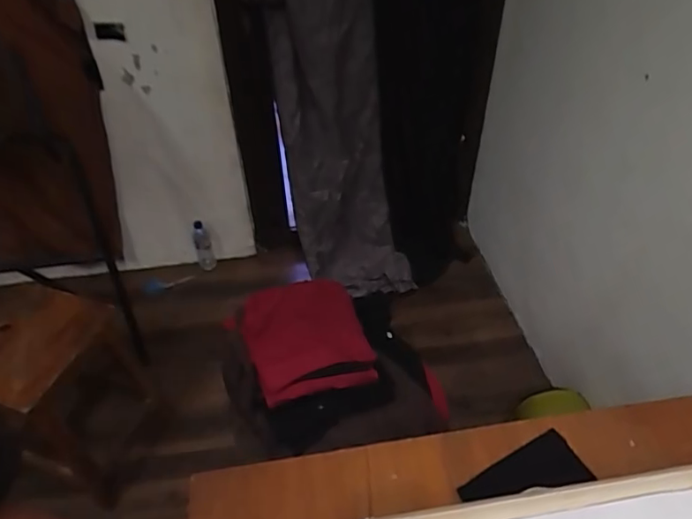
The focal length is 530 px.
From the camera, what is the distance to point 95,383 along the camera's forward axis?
1589 mm

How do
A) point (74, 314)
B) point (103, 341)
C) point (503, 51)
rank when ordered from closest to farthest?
point (74, 314) < point (103, 341) < point (503, 51)

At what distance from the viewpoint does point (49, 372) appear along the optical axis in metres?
1.278

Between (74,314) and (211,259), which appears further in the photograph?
(211,259)

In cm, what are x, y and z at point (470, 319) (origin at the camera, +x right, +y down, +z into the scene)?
(46.5, 22.2, 199.3)

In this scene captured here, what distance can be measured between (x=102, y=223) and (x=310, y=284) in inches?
33.05

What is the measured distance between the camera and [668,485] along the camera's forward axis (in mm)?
550

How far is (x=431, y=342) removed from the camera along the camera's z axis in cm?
190.6

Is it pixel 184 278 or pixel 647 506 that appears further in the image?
pixel 184 278

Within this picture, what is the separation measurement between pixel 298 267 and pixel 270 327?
1.074 metres

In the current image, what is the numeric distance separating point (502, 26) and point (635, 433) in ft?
5.167

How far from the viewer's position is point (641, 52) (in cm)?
126.9

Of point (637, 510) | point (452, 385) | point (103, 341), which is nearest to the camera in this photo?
point (637, 510)

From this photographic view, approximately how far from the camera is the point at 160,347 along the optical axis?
1805 millimetres

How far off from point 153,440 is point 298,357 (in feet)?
2.725

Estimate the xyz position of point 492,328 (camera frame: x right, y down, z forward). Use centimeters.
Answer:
(53.8, 25.4, 195.8)

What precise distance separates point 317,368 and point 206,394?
2.492ft

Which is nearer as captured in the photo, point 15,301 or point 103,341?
point 15,301

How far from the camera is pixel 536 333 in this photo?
190.9 cm

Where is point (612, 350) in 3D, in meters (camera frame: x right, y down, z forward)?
(0.830, 0.285, 1.669)

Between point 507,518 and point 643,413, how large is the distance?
387mm

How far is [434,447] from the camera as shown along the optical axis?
0.761 m

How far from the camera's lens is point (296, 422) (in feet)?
3.520
